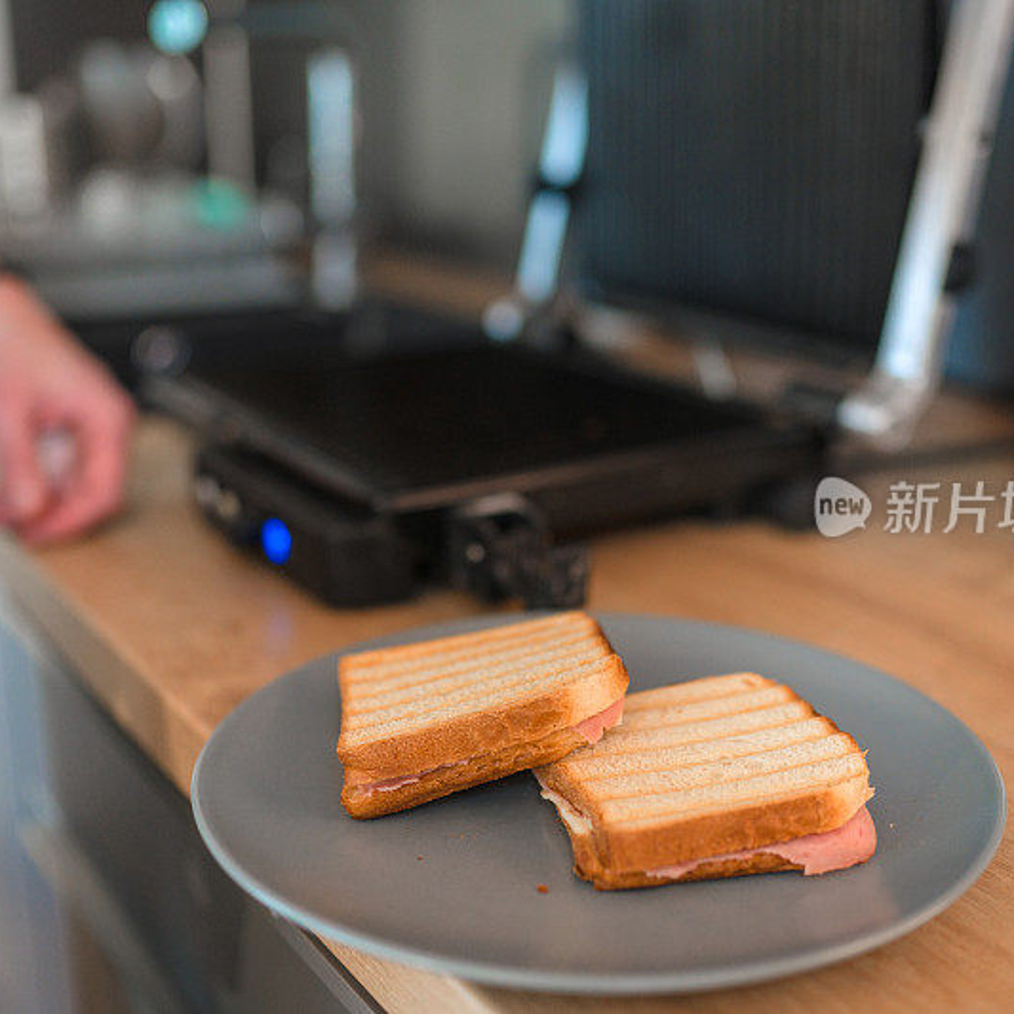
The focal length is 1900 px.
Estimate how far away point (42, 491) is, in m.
1.012
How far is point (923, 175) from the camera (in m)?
1.020
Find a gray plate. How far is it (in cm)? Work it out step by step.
Pixel: (524, 843)
Opposite edges: (210, 843), (1003, 826)
Size in the image = sqrt((1003 - 210)**2 + (843 - 826)**2) = 793 px
Physical size ~ 26.0 cm
Depth = focal length * physical size / size in the image = 1900 * 26.0 / 793 = 62.3 cm
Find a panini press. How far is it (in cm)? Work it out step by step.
Pixel: (463, 465)
Opposite edges: (200, 465), (817, 465)
Size in the image = 817 - 200 = 617 px
Physical size ~ 31.4 cm
Depth = focal length * physical size / size in the image = 1900 * 31.4 / 617 = 96.7 cm
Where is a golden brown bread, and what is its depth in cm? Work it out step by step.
Pixel: (706, 780)
Opposite edges: (562, 815), (858, 750)
Size in the image = sqrt((858 - 562)**2 + (815 - 750)**2) = 303 px
Physical size ~ 10.2 cm
Depth = focal length * physical size / size in the image = 1900 * 10.2 / 303 = 64.0 cm
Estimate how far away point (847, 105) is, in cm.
106.7
